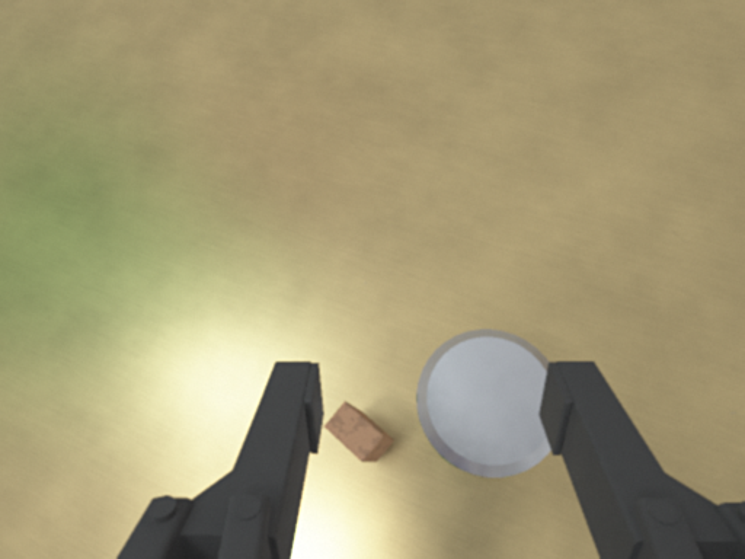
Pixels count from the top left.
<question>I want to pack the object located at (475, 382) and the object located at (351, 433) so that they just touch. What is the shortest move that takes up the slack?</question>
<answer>0.8 inches.</answer>
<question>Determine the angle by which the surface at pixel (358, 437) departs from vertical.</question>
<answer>90 deg.</answer>
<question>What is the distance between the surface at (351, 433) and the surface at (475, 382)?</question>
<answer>3.8 inches.</answer>
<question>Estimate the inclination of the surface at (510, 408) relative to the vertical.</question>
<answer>90 deg.</answer>
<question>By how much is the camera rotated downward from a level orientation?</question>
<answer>69 deg.</answer>
